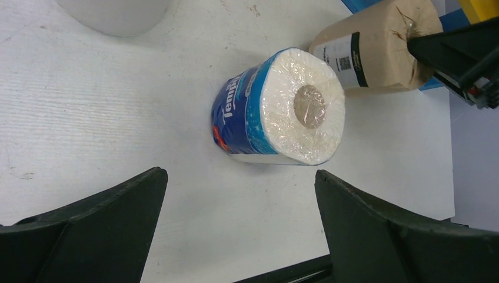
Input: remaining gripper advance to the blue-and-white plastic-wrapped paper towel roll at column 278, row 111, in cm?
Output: 7.7
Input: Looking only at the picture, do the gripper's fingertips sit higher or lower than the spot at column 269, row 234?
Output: higher
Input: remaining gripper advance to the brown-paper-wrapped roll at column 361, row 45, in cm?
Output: 17.3
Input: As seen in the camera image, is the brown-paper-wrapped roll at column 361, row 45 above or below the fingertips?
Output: above
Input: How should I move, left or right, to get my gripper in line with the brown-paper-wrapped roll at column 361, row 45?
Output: right
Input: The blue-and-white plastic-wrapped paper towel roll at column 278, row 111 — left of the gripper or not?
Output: nope
